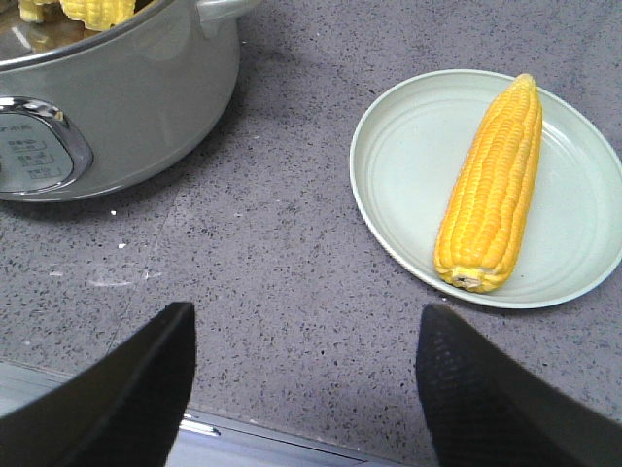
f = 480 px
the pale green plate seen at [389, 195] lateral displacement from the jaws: 5.9 centimeters right.
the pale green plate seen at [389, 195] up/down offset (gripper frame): 3.9 centimeters down.
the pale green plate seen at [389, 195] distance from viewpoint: 35.0 centimeters.
